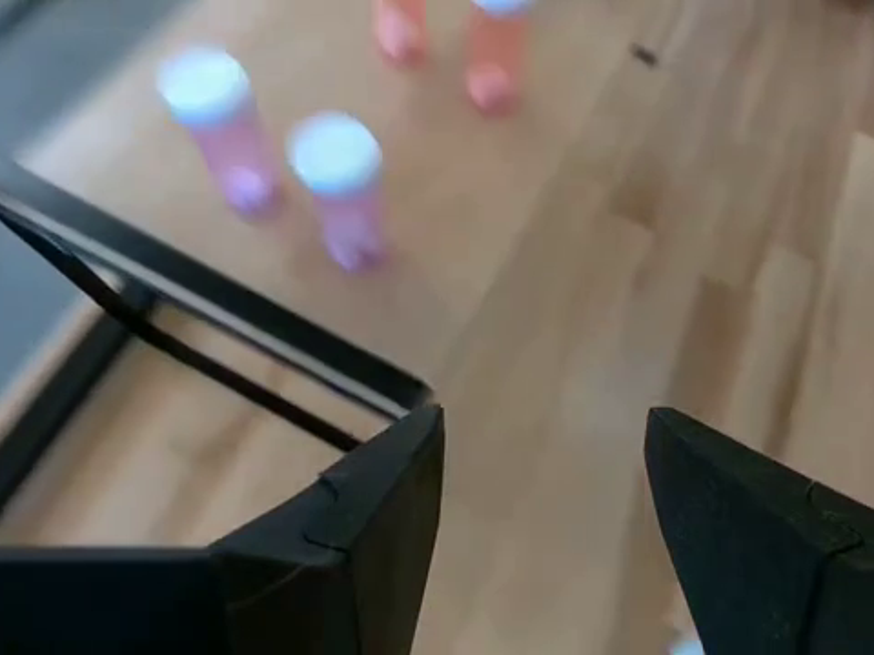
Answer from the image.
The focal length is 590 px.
If the pink bottle at x=204, y=90 were picked up and set down at the orange bottle at x=496, y=48, which way would it have moved across the image: left or right? Format: JSON
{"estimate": "right"}

If a person nudged the white cap at x=335, y=151 into line with the gripper, toward which side of the image would they nudge it? Format: JSON
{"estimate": "right"}

Which way does the orange bottle at x=496, y=48 have to go in the picture to reach the white cap at x=335, y=151? Up or down? Format: JSON
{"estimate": "down"}

